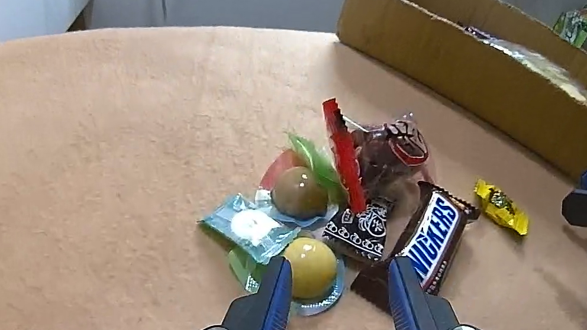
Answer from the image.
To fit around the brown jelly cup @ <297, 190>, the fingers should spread 2.6 centimetres.
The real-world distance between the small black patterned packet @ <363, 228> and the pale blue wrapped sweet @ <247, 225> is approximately 5.3 centimetres.
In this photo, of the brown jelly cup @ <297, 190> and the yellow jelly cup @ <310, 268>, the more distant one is the brown jelly cup.
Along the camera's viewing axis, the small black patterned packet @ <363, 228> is 16.8 centimetres out.
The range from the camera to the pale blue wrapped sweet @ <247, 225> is 15.5 centimetres.
